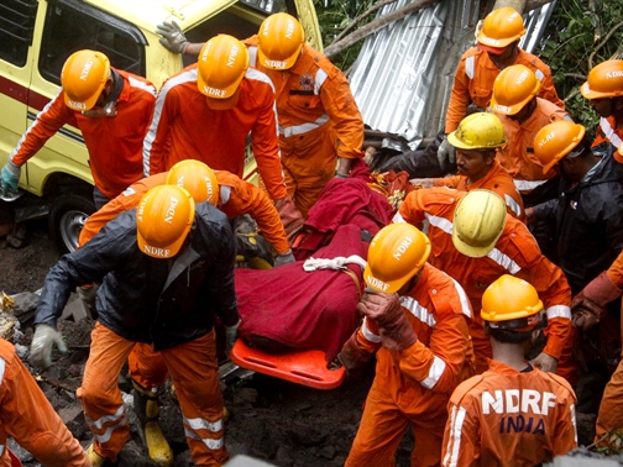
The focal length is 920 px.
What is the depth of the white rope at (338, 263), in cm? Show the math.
Endpoints: (303, 264), (366, 262)
True span ≈ 36.1 cm
Apparent span = √((366 − 303)² + (264 − 262)²) = 63 px
Depth = focal length × true span / apparent span = 920 × 36.1 / 63 = 527.2 cm
